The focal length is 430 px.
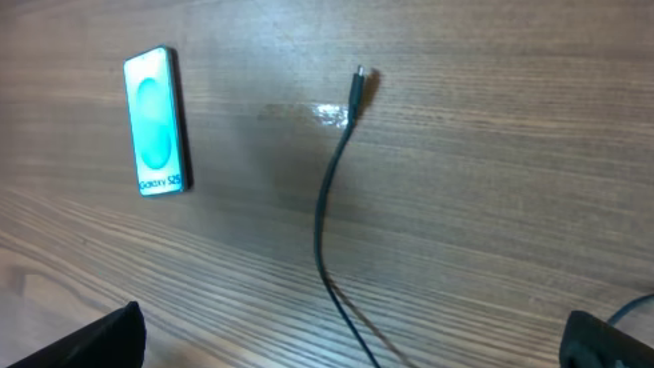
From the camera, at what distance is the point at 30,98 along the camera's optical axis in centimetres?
57.0

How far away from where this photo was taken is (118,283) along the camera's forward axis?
504 mm

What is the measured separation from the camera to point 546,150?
0.270 metres

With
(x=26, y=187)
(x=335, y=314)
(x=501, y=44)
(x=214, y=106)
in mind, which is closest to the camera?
(x=501, y=44)

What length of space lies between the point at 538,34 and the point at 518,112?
0.051m

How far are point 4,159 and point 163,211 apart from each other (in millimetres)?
318

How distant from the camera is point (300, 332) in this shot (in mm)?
379

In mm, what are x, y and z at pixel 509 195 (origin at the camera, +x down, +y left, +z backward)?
(8, -123, -284)

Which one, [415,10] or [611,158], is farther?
[415,10]

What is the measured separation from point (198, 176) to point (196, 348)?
0.174m

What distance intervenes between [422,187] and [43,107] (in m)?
0.498

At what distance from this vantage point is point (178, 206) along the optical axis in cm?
44.6

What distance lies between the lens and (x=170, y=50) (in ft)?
1.431

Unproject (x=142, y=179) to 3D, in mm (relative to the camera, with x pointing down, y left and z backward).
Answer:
(-5, 190, -460)

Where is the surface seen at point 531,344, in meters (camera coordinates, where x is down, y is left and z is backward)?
(0.108, -0.138, -0.283)

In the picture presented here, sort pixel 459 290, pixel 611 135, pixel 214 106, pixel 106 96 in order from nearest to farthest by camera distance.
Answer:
pixel 611 135 < pixel 459 290 < pixel 214 106 < pixel 106 96

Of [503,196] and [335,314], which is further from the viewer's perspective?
[335,314]

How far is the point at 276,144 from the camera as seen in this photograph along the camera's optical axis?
1.241ft

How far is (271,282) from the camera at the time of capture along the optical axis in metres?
0.392

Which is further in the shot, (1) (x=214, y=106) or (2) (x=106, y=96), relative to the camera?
(2) (x=106, y=96)

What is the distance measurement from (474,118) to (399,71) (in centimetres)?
6.6

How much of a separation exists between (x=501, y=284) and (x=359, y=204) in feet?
0.389

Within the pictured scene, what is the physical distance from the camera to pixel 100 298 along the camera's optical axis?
523 millimetres
